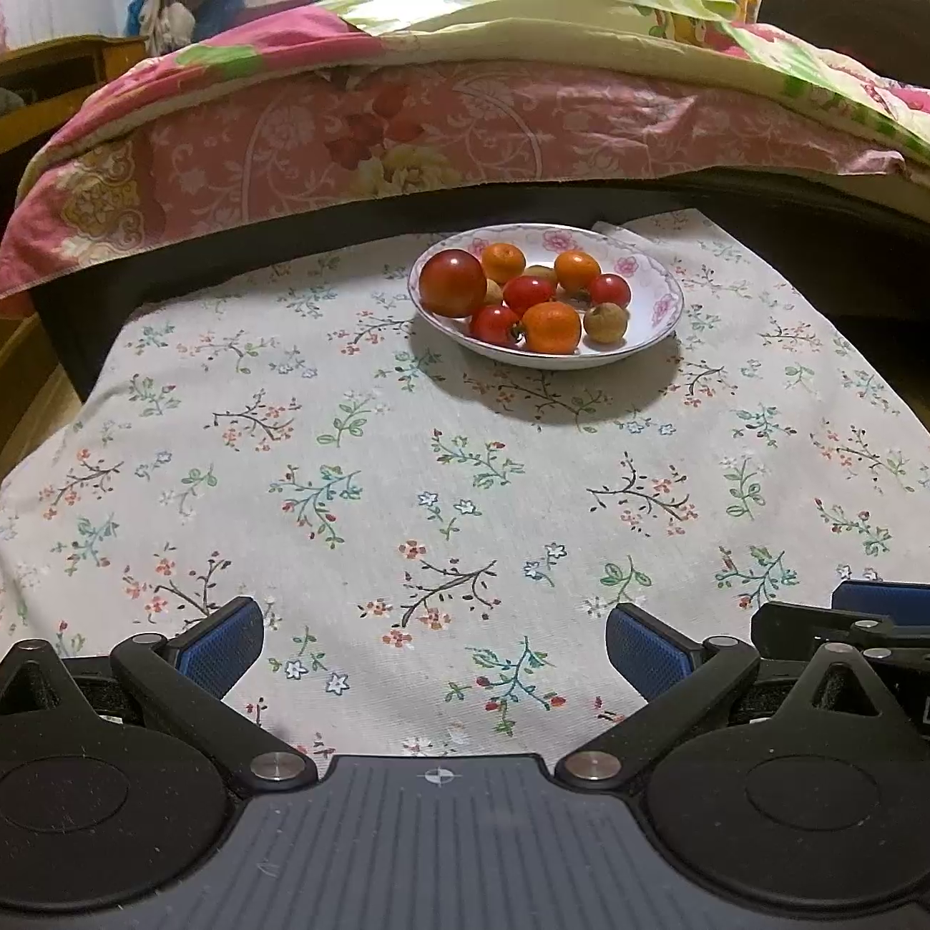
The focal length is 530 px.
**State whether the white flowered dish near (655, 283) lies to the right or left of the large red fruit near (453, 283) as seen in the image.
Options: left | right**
right

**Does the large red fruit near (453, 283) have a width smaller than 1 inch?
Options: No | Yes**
No

